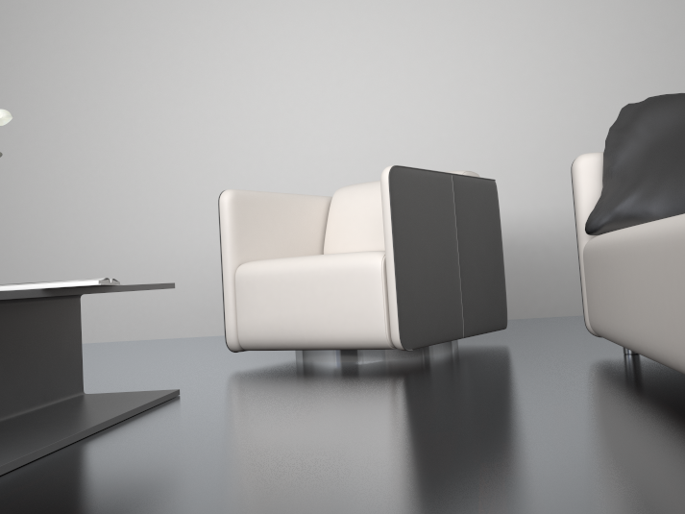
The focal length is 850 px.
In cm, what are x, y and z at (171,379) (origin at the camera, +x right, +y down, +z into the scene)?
(-57, 40, 287)

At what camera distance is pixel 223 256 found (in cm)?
316

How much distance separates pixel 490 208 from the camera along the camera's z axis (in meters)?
3.38

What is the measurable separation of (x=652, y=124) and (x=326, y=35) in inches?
109

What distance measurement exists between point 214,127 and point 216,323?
118cm

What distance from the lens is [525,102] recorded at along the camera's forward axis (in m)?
4.81

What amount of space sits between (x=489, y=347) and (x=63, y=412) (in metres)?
1.67

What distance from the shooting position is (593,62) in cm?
475

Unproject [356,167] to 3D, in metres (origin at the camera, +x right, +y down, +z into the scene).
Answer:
(0.09, -0.53, 4.98)

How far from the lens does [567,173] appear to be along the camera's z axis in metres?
4.77

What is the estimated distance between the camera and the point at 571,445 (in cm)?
141

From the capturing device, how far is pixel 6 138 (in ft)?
17.6

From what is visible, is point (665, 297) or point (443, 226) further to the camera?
point (443, 226)

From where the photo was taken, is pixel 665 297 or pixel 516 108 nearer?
pixel 665 297

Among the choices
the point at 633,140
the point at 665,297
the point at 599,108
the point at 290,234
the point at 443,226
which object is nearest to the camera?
the point at 665,297

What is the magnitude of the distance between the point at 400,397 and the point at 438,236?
1013mm

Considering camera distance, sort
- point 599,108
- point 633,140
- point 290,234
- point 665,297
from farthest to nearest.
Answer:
point 599,108 > point 290,234 > point 633,140 > point 665,297

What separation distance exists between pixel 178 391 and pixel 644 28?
3.58m

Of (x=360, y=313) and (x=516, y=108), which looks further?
(x=516, y=108)

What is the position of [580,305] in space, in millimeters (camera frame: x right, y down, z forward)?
(1337, 273, 4753)

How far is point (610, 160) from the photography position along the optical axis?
8.81 feet

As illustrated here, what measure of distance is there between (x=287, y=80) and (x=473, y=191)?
84.2 inches

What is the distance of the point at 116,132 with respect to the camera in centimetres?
524
